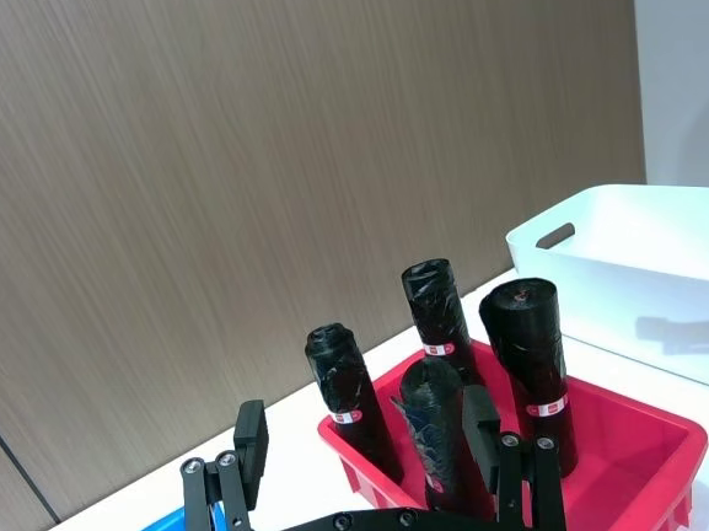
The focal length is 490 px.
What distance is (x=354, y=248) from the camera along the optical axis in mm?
619

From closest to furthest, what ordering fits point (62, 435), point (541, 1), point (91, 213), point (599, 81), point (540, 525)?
point (540, 525)
point (91, 213)
point (62, 435)
point (541, 1)
point (599, 81)

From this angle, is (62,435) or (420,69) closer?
(62,435)

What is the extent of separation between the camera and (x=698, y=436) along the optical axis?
1.040 feet

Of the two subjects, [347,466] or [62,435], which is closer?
[347,466]

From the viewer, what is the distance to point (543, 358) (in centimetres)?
35.0

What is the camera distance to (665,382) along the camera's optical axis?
0.457 meters

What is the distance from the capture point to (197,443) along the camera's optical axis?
1.884 feet

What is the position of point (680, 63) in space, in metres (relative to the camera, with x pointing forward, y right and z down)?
(0.737, 0.501, -0.311)

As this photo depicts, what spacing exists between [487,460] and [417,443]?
0.489 ft

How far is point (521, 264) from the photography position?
1.850 ft

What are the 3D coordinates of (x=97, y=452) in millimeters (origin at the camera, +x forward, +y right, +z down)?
(521, -279, 203)

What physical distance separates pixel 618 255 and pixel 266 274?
0.469 m

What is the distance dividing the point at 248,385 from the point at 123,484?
0.566 ft

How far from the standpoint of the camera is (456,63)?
62.9cm

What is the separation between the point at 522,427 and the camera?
15.42 inches

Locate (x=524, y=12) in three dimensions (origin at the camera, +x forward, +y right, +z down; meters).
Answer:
(0.662, 0.236, -0.351)

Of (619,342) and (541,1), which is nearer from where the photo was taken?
(619,342)

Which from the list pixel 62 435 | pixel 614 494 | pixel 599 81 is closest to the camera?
pixel 614 494

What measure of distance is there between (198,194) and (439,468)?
0.367 m

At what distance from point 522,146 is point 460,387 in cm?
52.1

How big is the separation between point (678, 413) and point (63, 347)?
0.579 metres

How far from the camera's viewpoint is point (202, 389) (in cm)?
56.3
